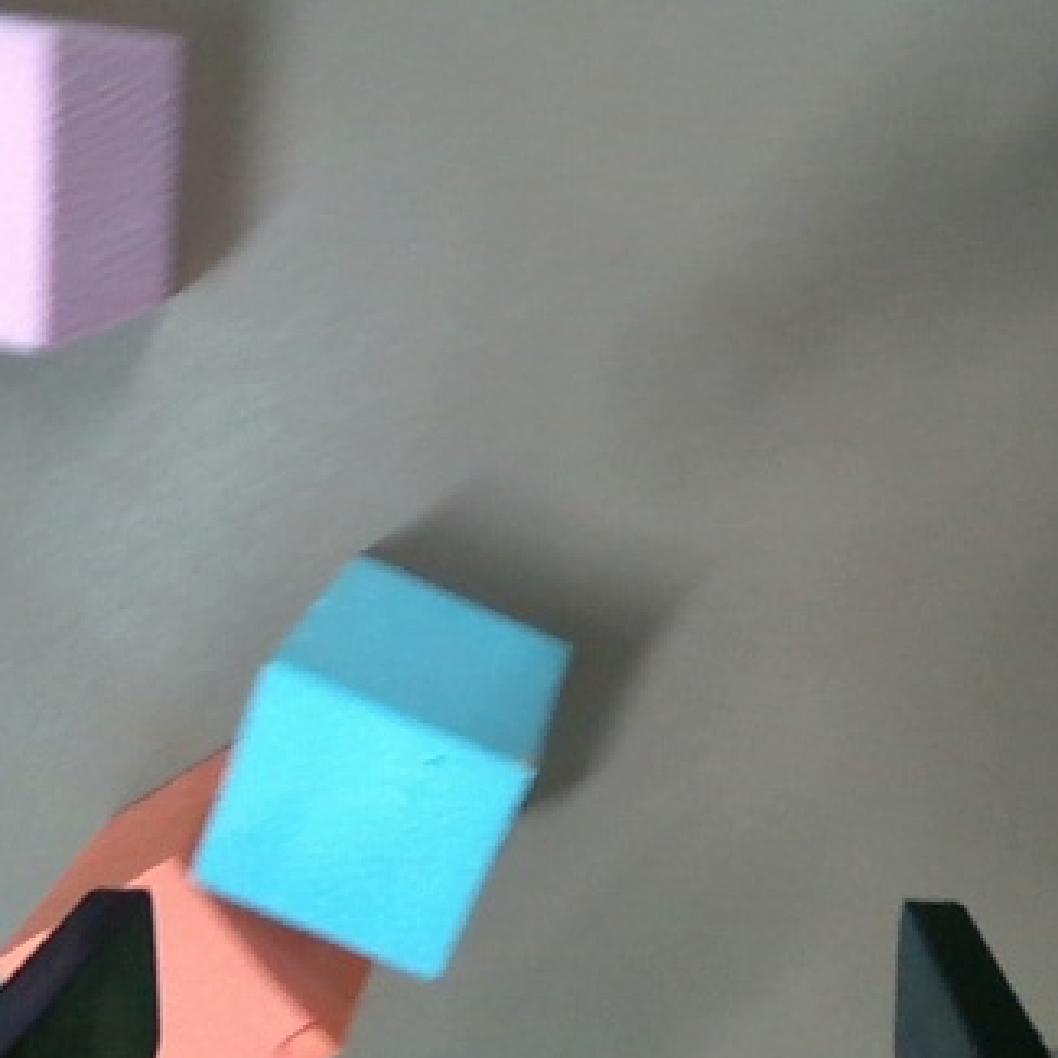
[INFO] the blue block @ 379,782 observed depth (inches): 10.4
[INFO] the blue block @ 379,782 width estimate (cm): 6.0
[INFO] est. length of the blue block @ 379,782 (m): 0.083
